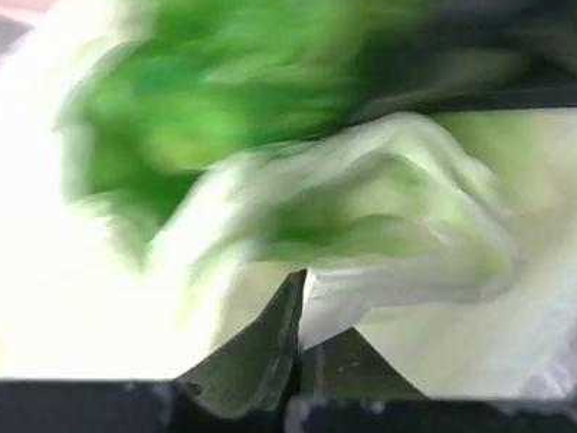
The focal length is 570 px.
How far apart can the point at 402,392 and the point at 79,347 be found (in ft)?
0.398

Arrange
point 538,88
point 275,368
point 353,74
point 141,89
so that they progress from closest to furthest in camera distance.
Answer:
point 275,368, point 538,88, point 353,74, point 141,89

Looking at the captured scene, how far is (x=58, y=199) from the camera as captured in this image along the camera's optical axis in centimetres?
16.7

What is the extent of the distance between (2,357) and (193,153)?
3.69 inches

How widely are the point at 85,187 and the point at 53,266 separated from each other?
2.6cm

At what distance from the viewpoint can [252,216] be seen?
0.140 metres

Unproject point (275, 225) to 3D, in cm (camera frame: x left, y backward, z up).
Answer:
(0.3, -14.4, -0.2)

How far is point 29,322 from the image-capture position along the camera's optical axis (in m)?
0.179

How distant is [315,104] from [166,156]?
0.049 m

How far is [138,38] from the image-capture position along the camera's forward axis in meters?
0.162

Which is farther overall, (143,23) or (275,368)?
(143,23)

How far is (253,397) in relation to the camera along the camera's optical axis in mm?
73

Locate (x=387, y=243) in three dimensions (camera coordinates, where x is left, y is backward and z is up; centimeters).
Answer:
(-2.6, -14.7, -0.7)

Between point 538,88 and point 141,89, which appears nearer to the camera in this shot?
point 538,88

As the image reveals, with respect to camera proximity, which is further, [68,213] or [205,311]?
[68,213]

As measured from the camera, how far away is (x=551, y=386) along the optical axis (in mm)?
276

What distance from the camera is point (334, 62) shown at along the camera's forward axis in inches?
5.31

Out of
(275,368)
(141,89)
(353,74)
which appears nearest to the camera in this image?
(275,368)

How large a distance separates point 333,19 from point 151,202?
2.85 inches

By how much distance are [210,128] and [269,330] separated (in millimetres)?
68

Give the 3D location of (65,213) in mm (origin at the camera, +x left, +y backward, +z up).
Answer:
(63, -166, 1)

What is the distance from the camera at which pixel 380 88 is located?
0.434 ft

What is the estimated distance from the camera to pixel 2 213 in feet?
0.590
